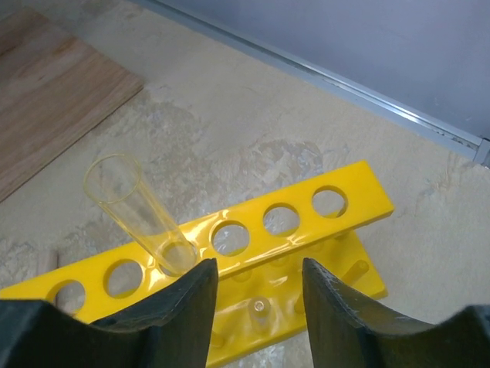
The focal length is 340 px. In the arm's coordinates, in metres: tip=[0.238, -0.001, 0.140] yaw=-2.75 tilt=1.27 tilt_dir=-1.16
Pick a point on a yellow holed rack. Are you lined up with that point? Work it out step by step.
Yellow holed rack: at (260, 309)
Where the gripper would land if lowered vertically: (269, 316)
Offset right in the picture: about -0.008 m
Offset up in the picture: about 0.005 m
Picture right, in the arm's axes = (cos(yaw), sin(yaw)) = (cos(-2.75), sin(-2.75)) = (-0.924, -0.382)
Picture up, in the arm's axes = (-sin(yaw), cos(yaw)) = (0.382, -0.924)
Move = offset right * picture right + offset up * picture up = -0.008 * (-0.924, -0.382) + 0.005 * (0.382, -0.924) = (0.009, -0.002) m
New position = tip + move = (0.238, -0.001) + (0.009, -0.002) = (0.247, -0.003) m
Distance to move = sqrt(0.009^2 + (-0.002)^2) = 0.009 m
Lined up (within 0.02 m)? 0.009 < 0.02, so yes
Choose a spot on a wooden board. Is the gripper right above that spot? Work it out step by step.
Wooden board: at (26, 87)
Where the gripper would land if lowered vertically: (269, 316)
Offset right in the picture: about -0.260 m
Offset up in the picture: about 0.236 m
Picture right, in the arm's axes = (cos(yaw), sin(yaw)) = (cos(-2.75), sin(-2.75)) = (-0.924, -0.382)
Picture up, in the arm's axes = (-sin(yaw), cos(yaw)) = (0.382, -0.924)
Move = offset right * picture right + offset up * picture up = -0.260 * (-0.924, -0.382) + 0.236 * (0.382, -0.924) = (0.330, -0.119) m
New position = tip + move = (0.238, -0.001) + (0.330, -0.119) = (0.568, -0.120) m
Distance to move = sqrt(0.330^2 + (-0.119)^2) = 0.351 m
Lined up (within 0.02 m)? 0.351 >= 0.02, so no
